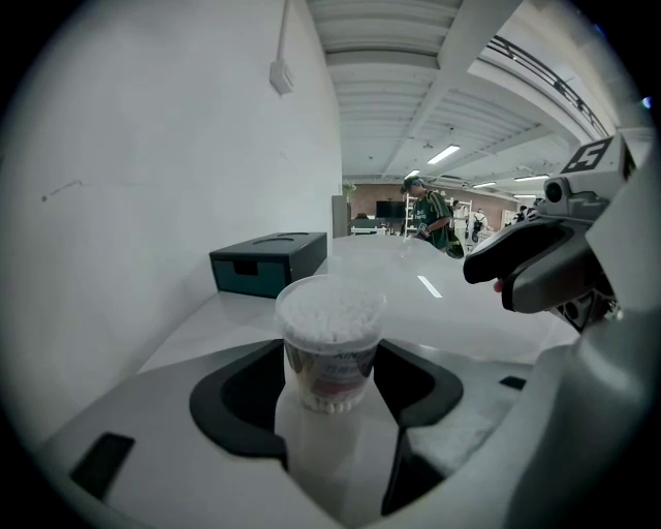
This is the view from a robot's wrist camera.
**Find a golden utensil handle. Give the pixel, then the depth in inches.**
Not in frame.

